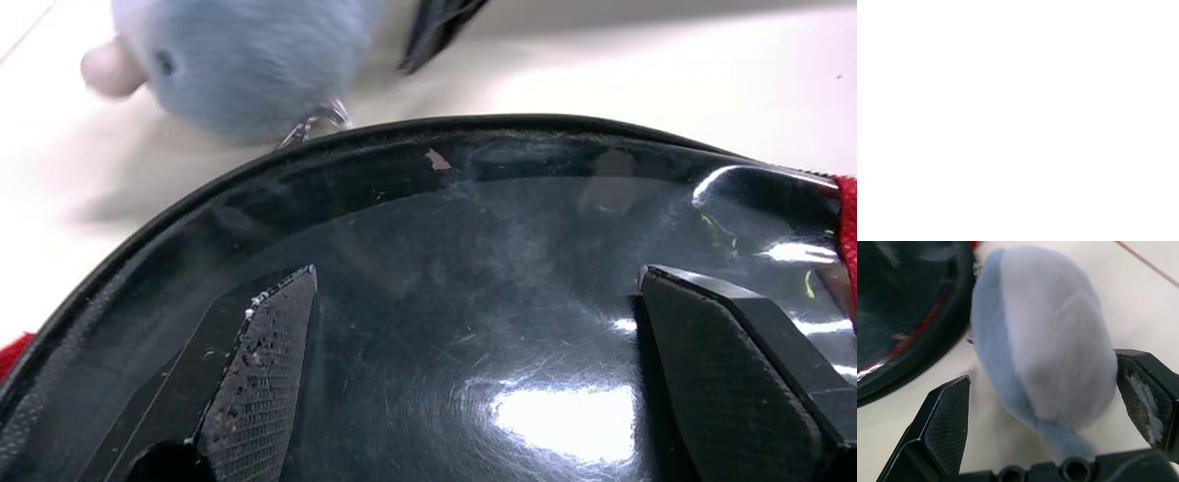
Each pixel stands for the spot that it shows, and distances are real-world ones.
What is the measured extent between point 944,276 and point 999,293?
0.067m

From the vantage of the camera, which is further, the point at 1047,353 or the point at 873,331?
the point at 873,331

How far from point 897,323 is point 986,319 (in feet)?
0.216

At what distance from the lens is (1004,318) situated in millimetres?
74

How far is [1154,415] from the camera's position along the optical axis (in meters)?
0.066

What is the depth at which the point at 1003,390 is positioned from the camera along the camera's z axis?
0.252 ft

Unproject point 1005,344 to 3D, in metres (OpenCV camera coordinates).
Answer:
(-0.004, -0.006, 0.074)

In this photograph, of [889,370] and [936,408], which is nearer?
[936,408]

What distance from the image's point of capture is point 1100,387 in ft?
0.265

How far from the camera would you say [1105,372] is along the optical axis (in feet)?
0.263

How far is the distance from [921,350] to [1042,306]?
7.7 cm

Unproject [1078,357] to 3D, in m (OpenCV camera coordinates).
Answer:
(0.022, -0.001, 0.075)

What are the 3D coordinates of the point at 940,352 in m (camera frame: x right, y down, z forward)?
(-0.047, -0.006, 0.125)

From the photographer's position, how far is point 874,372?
107 mm

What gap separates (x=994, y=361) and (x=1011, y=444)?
4.4 centimetres

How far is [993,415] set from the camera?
0.101 meters

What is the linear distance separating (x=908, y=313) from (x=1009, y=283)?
73 mm

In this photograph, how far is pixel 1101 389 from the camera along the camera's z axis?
0.081m

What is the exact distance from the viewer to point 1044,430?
0.254ft

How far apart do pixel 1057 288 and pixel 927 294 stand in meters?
0.082

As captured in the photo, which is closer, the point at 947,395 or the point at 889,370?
the point at 947,395

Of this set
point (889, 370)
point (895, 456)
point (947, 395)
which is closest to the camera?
point (895, 456)

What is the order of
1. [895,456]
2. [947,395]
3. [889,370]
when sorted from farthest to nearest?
[889,370]
[947,395]
[895,456]
